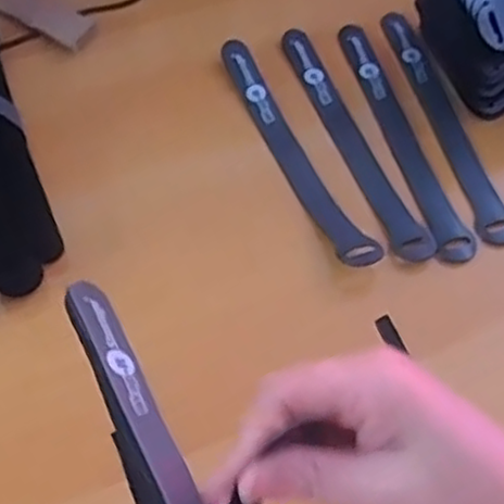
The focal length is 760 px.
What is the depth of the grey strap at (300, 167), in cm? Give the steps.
Opposite edges: (222, 46), (368, 266)
Real span ≈ 16.4 cm
Span in the image = √((368 − 222)² + (266 − 46)²) = 264 px
Depth = focal length × real span / span in the image = 760 × 16.4 / 264 = 47.2 cm
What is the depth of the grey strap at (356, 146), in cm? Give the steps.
Opposite edges: (283, 35), (422, 261)
Real span ≈ 16.9 cm
Span in the image = √((422 − 283)² + (261 − 35)²) = 265 px
Depth = focal length × real span / span in the image = 760 × 16.9 / 265 = 48.5 cm
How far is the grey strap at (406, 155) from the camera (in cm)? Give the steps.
Opposite edges: (345, 26), (464, 262)
Real span ≈ 16.9 cm
Span in the image = √((464 − 345)² + (262 − 26)²) = 264 px
Depth = focal length × real span / span in the image = 760 × 16.9 / 264 = 48.7 cm
